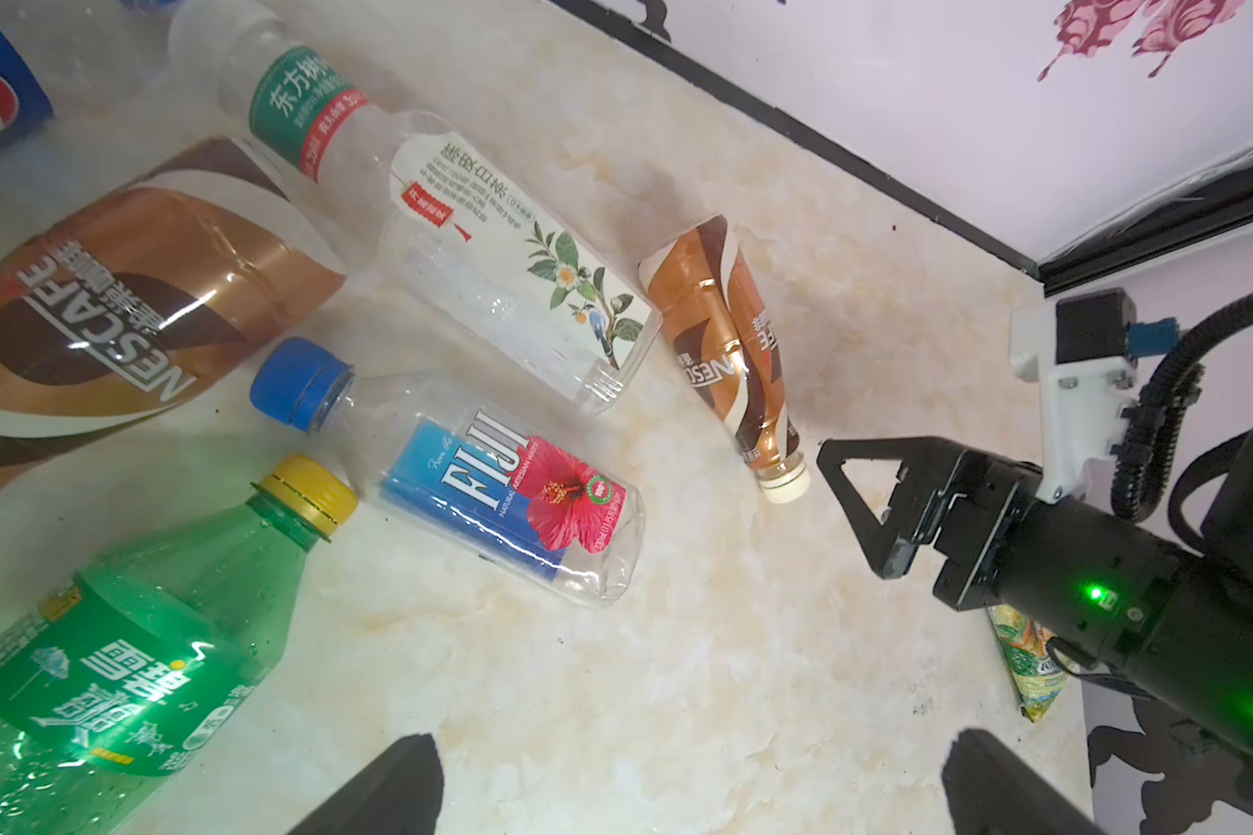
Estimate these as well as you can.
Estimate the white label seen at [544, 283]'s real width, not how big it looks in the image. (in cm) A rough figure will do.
It's about 6 cm across.
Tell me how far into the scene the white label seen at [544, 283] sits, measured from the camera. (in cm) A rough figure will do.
Maybe 24 cm.
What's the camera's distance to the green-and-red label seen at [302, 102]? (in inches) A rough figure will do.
That's 8 in.
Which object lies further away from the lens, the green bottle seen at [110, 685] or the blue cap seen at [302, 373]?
The blue cap is more distant.
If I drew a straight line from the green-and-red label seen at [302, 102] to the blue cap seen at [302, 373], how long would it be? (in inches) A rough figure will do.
Approximately 4 in.
